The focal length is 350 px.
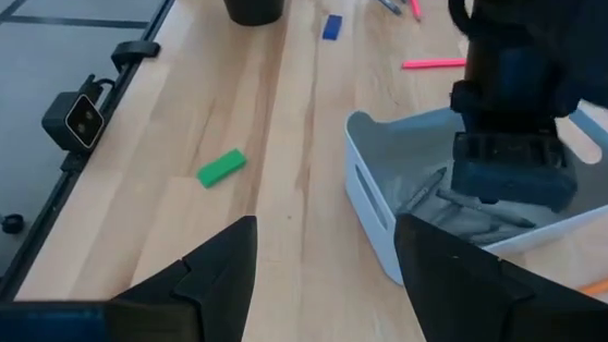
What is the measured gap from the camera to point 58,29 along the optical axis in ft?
6.496

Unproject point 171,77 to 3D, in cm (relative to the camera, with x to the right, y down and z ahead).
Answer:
(-16.8, -11.8, 43.6)

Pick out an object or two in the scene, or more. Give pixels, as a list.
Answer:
- bin (377,205)

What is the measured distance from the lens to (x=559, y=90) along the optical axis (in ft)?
0.671

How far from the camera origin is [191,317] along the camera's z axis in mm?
54

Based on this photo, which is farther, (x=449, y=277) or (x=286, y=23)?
(x=286, y=23)

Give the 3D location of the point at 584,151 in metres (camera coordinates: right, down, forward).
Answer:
(0.290, -0.020, 0.371)

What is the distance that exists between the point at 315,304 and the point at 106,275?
17.7 centimetres

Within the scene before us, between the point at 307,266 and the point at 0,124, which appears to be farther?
the point at 0,124

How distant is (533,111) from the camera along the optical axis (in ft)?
0.700

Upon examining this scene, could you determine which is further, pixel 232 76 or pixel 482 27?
pixel 232 76

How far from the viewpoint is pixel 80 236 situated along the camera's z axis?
309 millimetres

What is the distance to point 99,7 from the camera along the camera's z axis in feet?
6.944

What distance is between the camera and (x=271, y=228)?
1.041ft

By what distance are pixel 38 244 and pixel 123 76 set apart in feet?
0.750

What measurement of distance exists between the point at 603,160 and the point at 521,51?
6.28 inches

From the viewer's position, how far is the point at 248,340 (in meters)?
0.264

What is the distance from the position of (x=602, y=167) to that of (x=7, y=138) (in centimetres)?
198.1
